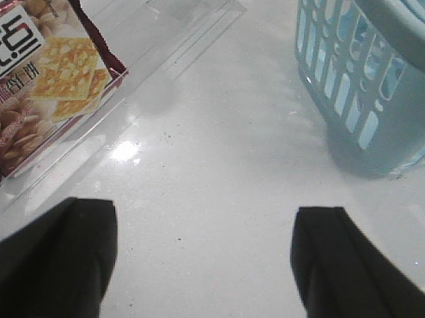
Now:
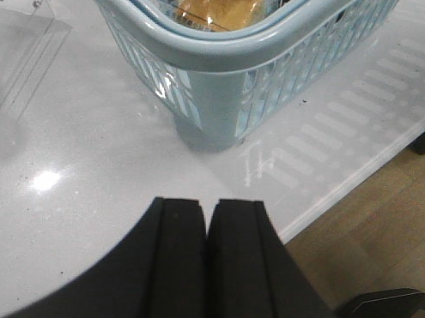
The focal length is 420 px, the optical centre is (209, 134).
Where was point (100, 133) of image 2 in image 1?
[249, 118]
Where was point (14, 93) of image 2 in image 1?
[178, 54]
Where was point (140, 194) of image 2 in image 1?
[274, 191]
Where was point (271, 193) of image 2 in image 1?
[418, 242]
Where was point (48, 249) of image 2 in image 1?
[172, 211]
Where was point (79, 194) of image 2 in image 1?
[214, 169]
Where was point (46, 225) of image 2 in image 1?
[176, 187]
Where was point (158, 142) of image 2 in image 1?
[305, 147]
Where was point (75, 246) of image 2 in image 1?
[197, 218]
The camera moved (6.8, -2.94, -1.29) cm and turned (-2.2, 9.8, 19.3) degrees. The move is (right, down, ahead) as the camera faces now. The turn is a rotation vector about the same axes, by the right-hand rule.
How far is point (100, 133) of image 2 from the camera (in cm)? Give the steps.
Same point in image 1: (249, 118)
Lens distortion: small
With the camera's turn undone = (249, 118) rotated by (2.2, -9.8, -19.3) degrees = (168, 102)
Parallax in x = 168 - 100 = 68 px
Pixels from centre = 168 - 209 = -41 px
Depth = (focal length * move right - pixels from centre * move ahead) / parallax = (420 * 6.8 - (-41) * (-1.29)) / 68 = (2856 - 52.89) / 68 = 2803.11 / 68 = 41.2 cm
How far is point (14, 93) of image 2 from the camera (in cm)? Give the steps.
Same point in image 1: (178, 54)
Lens distortion: small
With the camera's turn undone = (178, 54) rotated by (2.2, -9.8, -19.3) degrees = (76, 62)
Parallax in x = 76 - 14 = 62 px
Pixels from centre = 76 - 209 = -133 px
Depth = (focal length * move right - pixels from centre * move ahead) / parallax = (420 * 6.8 - (-133) * (-1.29)) / 62 = (2856 - 171.57) / 62 = 2684.43 / 62 = 43.3 cm
